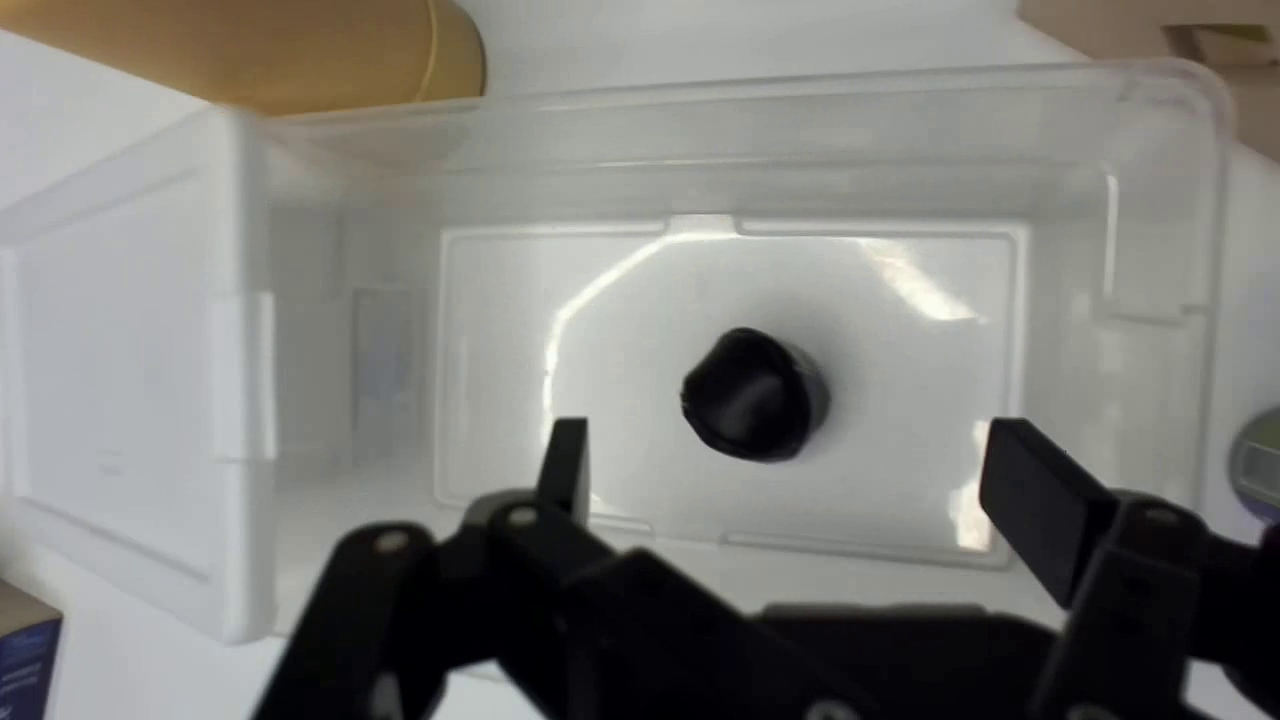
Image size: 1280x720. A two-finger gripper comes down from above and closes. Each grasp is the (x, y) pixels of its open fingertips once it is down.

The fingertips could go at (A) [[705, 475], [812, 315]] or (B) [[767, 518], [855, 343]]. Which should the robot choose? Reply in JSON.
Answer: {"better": "A", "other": "slips"}

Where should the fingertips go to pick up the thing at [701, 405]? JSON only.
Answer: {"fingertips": [[712, 315], [803, 478]]}

